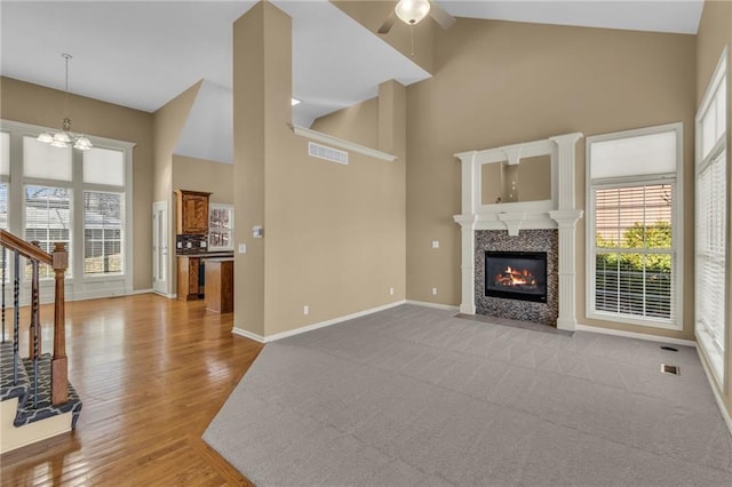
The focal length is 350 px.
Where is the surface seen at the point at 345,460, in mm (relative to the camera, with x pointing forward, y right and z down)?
(2035, -117, 1272)

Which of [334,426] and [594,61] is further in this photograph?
[594,61]

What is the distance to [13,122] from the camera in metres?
6.36

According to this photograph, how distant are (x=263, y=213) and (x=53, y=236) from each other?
217 inches

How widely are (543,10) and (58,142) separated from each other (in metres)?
7.67

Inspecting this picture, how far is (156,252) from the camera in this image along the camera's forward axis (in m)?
8.13

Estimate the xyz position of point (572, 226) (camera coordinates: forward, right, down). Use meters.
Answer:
(4.90, 2.92, -0.23)

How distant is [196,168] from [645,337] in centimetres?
878

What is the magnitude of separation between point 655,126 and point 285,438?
17.6 feet

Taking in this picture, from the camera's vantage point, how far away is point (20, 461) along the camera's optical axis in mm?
2012

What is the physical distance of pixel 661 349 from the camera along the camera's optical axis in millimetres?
4051

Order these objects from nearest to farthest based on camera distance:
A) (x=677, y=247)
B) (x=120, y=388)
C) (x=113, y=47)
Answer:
(x=120, y=388) < (x=677, y=247) < (x=113, y=47)

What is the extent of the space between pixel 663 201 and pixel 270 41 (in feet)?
17.6

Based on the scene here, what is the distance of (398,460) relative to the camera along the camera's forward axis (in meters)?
2.04

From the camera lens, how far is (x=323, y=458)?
2045 mm

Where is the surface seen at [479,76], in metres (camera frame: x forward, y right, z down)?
(5.89, 1.93, -2.85)

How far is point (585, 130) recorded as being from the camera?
4848 millimetres

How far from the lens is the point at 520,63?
5.44 meters

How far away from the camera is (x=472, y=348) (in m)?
4.12

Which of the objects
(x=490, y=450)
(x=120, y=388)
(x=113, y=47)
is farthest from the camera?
(x=113, y=47)

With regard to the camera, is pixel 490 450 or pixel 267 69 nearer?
pixel 490 450

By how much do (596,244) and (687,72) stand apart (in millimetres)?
2256

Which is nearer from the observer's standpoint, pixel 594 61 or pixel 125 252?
pixel 594 61
